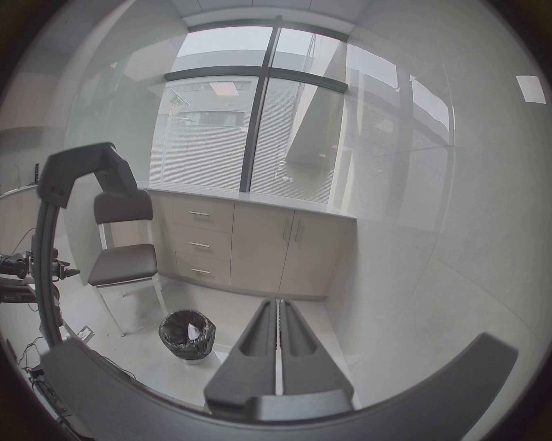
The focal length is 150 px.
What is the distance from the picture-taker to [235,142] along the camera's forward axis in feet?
4.105

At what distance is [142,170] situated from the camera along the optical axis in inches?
49.08

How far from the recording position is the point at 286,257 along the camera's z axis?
1.002 meters

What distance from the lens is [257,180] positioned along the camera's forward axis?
1.348 meters

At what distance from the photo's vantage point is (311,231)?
37.39 inches

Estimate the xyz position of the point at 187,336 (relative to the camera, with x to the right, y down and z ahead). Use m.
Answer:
(-0.459, 0.604, 0.580)

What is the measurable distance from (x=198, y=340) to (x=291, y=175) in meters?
1.350

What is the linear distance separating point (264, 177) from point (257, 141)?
0.344 meters

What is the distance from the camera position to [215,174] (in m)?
1.332

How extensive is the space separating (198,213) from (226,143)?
0.763 meters

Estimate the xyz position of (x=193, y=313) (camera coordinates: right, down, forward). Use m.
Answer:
(-0.418, 0.472, 0.627)

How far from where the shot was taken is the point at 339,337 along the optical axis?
0.793 metres

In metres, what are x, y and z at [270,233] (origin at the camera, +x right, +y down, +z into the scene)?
(-0.028, 0.080, 0.953)

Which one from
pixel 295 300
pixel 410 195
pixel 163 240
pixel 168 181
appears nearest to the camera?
pixel 410 195

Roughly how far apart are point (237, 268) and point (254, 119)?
124.2 centimetres

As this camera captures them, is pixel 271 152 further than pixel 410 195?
Yes

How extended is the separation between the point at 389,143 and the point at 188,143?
163.7 centimetres

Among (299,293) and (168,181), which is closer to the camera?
(299,293)

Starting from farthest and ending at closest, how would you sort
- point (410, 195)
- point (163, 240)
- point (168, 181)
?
1. point (168, 181)
2. point (163, 240)
3. point (410, 195)

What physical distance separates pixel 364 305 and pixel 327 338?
0.401 metres

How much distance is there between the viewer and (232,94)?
112.0 cm

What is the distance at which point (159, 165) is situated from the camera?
4.264 feet
